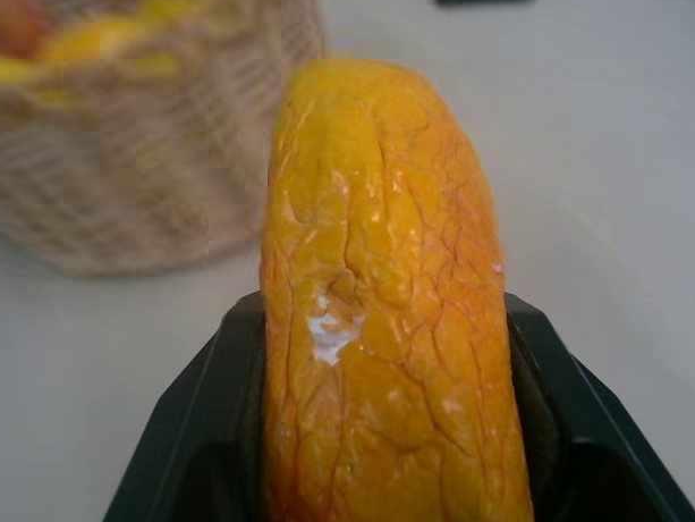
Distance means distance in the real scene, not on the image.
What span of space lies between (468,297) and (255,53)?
118mm

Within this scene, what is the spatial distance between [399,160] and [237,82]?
9.8 cm

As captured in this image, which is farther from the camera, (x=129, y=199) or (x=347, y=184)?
(x=129, y=199)

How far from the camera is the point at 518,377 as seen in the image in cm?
6.5

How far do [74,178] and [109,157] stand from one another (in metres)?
0.016

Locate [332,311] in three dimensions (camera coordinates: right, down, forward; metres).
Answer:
(-0.002, 0.007, 0.060)

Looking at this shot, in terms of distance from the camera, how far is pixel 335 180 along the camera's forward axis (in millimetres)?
67

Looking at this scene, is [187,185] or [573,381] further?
[187,185]

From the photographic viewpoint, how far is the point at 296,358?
60 mm

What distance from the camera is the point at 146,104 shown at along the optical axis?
5.28 inches

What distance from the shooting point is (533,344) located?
66mm

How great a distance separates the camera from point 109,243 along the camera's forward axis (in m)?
0.180

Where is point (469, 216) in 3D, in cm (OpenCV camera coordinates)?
(1.9, -0.7, 7.1)

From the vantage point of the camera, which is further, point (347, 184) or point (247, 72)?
point (247, 72)

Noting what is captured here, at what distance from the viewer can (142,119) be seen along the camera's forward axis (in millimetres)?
138

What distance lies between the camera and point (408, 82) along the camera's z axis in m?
0.081

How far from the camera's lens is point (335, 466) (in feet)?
0.183

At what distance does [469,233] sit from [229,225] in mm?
138

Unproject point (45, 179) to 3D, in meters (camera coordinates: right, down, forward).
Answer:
(-0.101, -0.027, 0.148)

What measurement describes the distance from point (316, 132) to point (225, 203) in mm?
114
